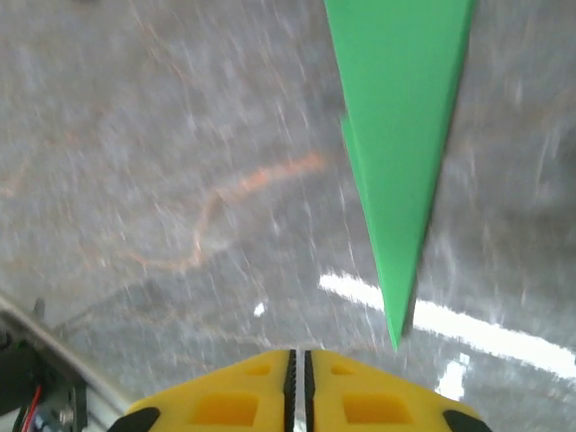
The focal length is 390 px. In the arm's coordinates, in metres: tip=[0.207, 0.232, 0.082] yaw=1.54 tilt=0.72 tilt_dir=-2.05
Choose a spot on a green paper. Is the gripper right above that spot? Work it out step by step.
Green paper: pixel (399, 34)
Where the gripper would land: (417, 287)
Gap right in the picture ≈ -0.011 m
Gap up in the picture ≈ 0.094 m
Picture right, in the arm's axes = (cos(yaw), sin(yaw)) = (cos(1.54), sin(1.54)) = (0.031, 1.000)
Picture up, in the arm's axes = (-sin(yaw), cos(yaw)) = (-1.000, 0.031)
Move = gap right * picture right + gap up * picture up = -0.011 * (0.031, 1.000) + 0.094 * (-1.000, 0.031) = (-0.094, -0.008) m
Goal = tip + move = (0.207, 0.232) + (-0.094, -0.008) = (0.113, 0.224) m
Length of the move = sqrt((-0.094)^2 + (-0.008)^2) = 0.094 m
Lined up (within 0.02 m)? 0.094 >= 0.02, so no
